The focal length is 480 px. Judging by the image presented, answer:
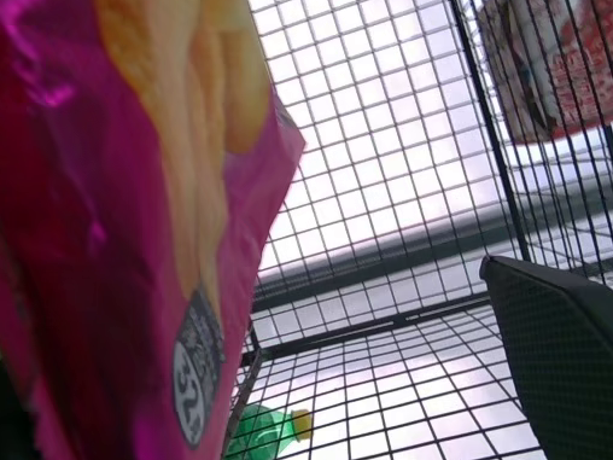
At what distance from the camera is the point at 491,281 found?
0.343ft

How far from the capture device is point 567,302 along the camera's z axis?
2.96 inches

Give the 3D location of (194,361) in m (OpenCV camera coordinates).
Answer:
(-0.015, 0.018, 0.064)

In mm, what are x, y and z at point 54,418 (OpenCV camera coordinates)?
(-28, 21, 50)

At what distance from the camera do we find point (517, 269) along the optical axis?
0.304ft

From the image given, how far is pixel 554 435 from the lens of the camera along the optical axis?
8.1cm

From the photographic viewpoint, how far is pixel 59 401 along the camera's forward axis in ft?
0.164

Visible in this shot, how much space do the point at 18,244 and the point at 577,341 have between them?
0.077 metres

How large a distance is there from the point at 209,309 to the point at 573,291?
0.185ft

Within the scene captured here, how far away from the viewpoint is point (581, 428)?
7.4 cm

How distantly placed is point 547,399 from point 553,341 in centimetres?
1.1

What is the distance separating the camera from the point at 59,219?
5.0cm

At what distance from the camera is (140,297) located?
0.172ft

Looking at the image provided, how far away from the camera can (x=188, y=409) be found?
0.060m

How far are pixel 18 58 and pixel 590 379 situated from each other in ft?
0.275

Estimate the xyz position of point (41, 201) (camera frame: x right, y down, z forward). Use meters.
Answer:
(-0.030, -0.003, 0.051)

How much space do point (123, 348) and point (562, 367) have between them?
0.067m
